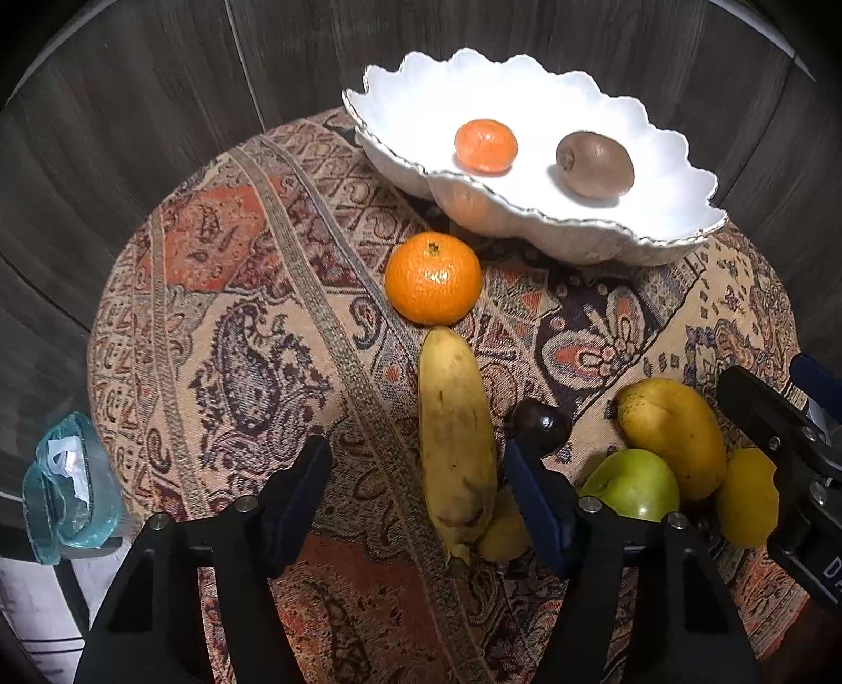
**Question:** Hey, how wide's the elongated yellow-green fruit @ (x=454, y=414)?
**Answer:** Approximately 1.1 inches.

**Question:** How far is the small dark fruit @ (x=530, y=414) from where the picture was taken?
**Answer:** 5.0 inches or so.

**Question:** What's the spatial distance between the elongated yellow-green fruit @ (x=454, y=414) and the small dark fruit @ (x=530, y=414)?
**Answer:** roughly 1.3 inches

